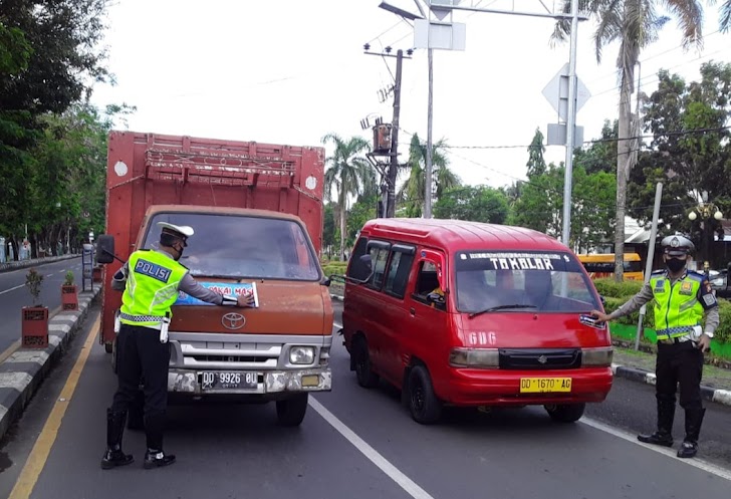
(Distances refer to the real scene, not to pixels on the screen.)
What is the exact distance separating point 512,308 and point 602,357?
39.4 inches

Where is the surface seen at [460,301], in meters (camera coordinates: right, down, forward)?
(0.93, 0.51, 6.99)

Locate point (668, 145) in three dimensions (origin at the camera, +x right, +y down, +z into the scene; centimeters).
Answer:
(1591, -549, 3762)

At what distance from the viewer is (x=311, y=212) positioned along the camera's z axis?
8758 mm

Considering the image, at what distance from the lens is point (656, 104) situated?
37781 mm

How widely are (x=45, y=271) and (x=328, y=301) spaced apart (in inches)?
1693

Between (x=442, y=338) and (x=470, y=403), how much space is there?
26.0 inches

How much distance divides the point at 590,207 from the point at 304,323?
120ft

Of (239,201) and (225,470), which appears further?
(239,201)

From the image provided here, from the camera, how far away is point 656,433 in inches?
267

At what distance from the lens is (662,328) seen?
6.68 metres

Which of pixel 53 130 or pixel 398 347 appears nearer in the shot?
pixel 398 347

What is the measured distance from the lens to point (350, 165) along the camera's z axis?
4966cm

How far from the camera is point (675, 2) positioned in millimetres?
20875

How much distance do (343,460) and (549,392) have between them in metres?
2.06

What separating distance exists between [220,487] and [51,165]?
27.3 m

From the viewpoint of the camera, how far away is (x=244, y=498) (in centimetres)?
497

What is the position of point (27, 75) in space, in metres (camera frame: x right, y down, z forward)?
(-7.85, -4.03, 16.62)

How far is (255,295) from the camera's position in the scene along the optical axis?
235 inches

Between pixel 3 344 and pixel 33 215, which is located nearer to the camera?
pixel 3 344

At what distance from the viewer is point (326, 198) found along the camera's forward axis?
53.4 metres

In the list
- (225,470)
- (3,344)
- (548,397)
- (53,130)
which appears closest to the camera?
(225,470)

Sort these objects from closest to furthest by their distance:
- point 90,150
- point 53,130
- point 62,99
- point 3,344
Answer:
point 3,344 → point 62,99 → point 53,130 → point 90,150
